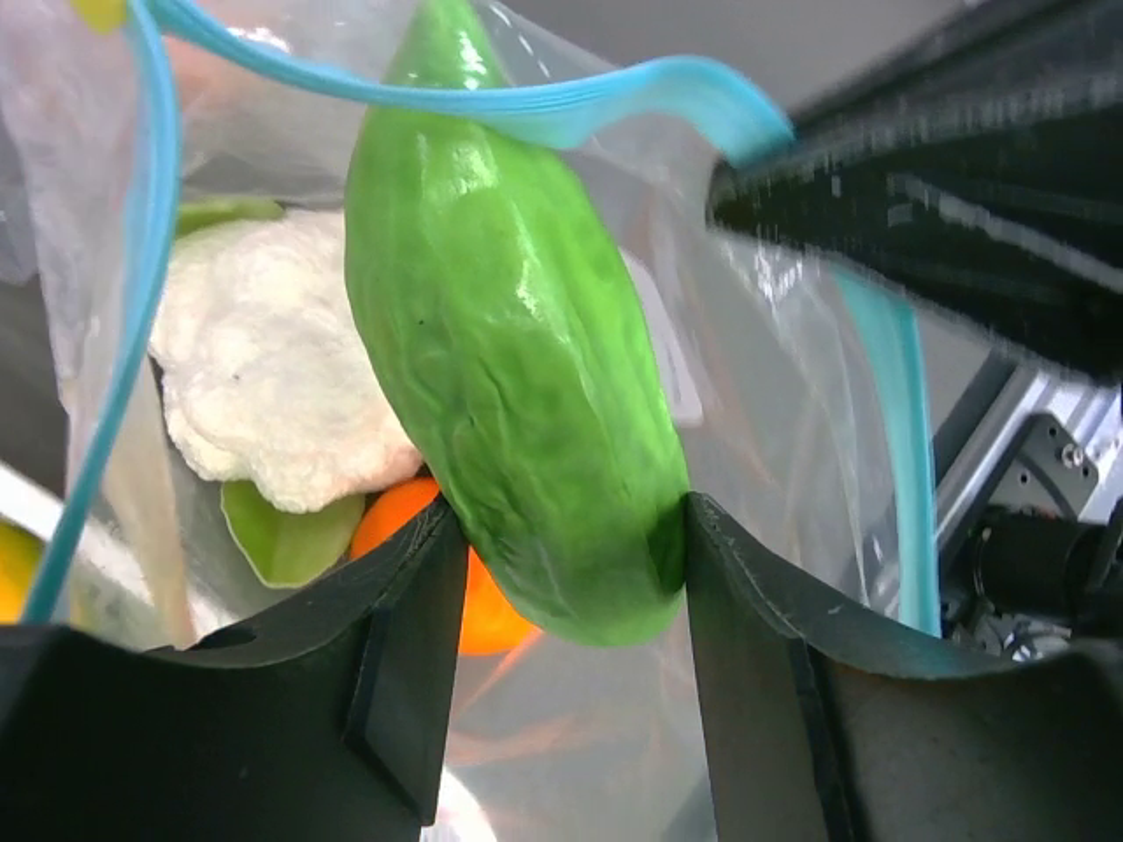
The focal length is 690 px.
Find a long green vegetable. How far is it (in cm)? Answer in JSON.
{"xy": [509, 353], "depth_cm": 10.5}
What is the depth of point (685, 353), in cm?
35.9
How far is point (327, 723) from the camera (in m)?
0.064
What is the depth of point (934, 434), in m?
0.421
